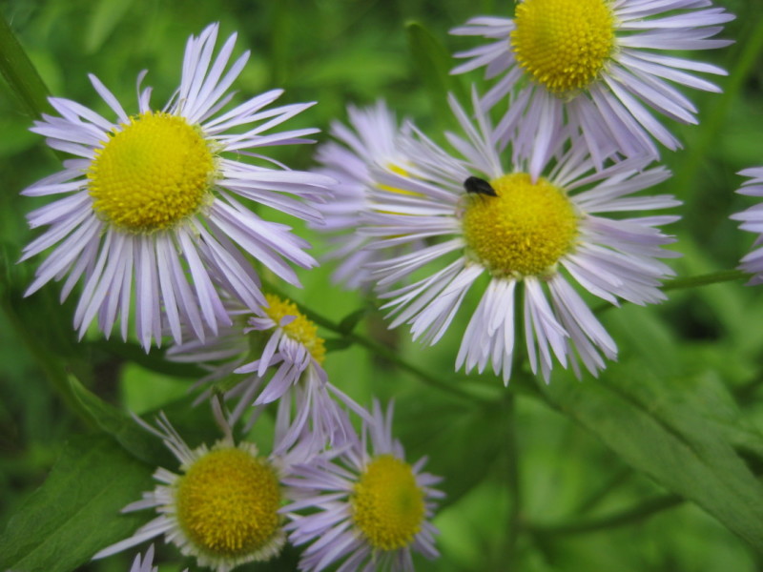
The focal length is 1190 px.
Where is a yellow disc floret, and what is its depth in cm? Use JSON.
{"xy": [151, 173], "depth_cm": 7.9}
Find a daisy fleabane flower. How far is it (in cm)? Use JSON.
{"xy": [170, 201], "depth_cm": 8.0}
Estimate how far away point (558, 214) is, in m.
0.09
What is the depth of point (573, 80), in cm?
8.5
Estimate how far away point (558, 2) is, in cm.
8.4
